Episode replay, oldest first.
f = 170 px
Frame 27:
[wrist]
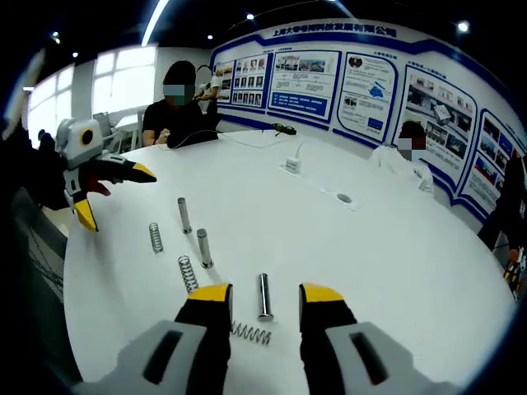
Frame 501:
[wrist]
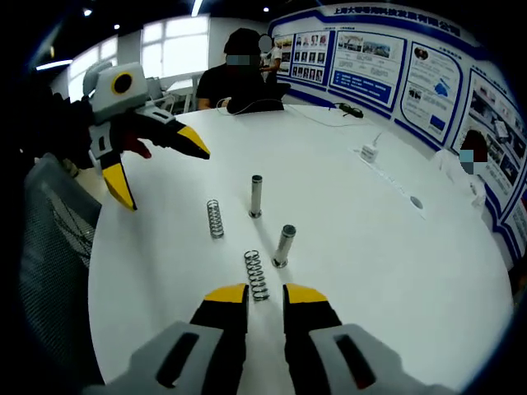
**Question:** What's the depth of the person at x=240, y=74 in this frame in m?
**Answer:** approximately 0.66 metres

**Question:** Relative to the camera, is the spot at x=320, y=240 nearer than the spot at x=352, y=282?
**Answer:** no

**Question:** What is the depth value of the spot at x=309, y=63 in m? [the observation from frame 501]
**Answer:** approximately 2.35 metres

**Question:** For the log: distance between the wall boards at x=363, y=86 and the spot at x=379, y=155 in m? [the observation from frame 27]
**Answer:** approximately 1.18 metres

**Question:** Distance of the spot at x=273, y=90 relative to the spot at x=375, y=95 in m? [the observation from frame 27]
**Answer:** approximately 1.65 metres

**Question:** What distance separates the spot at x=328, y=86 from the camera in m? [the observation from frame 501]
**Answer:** approximately 2.24 metres

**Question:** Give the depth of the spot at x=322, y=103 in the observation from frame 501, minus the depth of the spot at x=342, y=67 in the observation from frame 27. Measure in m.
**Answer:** 1.03 metres

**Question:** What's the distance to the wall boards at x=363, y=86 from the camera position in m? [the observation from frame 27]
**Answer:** approximately 1.45 metres

